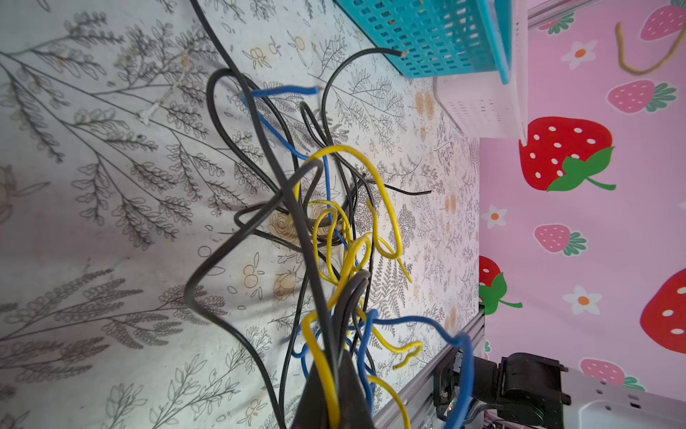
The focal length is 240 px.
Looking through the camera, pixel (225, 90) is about 13.3 cm away.
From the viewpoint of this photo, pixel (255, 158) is 14.7 cm away.
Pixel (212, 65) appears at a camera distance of 12.8 cm.
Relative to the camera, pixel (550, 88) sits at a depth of 60.9 cm.
